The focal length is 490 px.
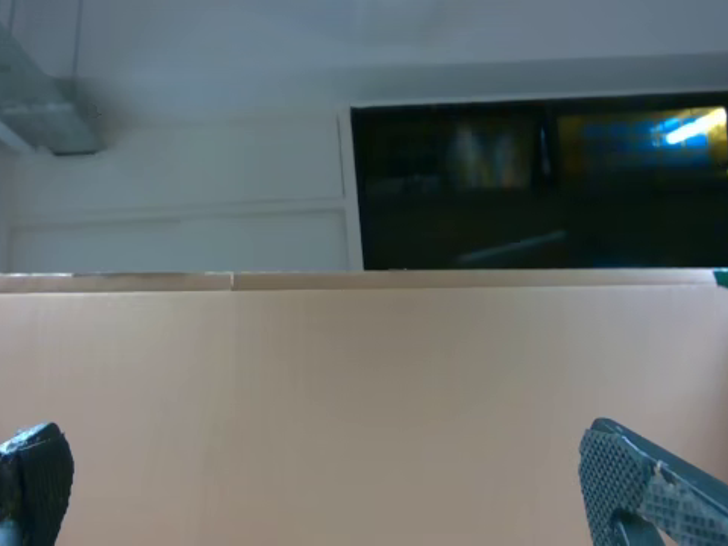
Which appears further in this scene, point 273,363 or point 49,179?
point 49,179

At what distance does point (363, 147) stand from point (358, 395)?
2.081 m

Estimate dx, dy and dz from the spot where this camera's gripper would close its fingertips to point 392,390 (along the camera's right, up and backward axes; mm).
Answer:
(54, -168, -755)

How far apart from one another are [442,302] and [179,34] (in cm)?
210.1

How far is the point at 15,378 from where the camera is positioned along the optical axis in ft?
2.442

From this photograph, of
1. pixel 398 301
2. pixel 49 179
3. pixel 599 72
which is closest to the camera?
pixel 398 301

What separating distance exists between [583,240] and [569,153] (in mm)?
498

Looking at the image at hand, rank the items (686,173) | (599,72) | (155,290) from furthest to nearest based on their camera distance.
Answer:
(686,173) > (599,72) > (155,290)

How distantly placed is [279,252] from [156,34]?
120.5 centimetres

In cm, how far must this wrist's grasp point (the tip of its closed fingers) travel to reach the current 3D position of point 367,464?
77.7

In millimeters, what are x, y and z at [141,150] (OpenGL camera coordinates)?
(-1188, 652, -2542)

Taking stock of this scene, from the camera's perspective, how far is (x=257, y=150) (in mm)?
2638

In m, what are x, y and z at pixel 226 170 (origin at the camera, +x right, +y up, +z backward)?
(-0.737, 0.548, -2.589)

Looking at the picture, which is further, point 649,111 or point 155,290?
point 649,111

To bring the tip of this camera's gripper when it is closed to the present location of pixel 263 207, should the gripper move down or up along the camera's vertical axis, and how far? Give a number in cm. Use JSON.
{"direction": "up", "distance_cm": 38.4}

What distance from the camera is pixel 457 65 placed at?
2.569 meters

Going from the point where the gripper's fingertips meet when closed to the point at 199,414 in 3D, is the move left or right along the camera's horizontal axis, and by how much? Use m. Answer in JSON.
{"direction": "left", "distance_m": 0.262}

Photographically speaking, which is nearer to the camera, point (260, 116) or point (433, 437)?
point (433, 437)

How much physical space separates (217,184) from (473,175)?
1394 millimetres

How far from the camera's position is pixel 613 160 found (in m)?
2.855

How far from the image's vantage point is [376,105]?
2.773 m

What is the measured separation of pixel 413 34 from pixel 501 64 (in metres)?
0.504

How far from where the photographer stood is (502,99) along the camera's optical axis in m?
2.816

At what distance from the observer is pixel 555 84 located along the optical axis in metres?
2.734

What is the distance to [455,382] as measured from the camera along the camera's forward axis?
0.874 m

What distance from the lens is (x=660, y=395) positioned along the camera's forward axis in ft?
3.080

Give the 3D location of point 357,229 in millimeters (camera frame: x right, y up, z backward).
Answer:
(-42, 230, -2627)
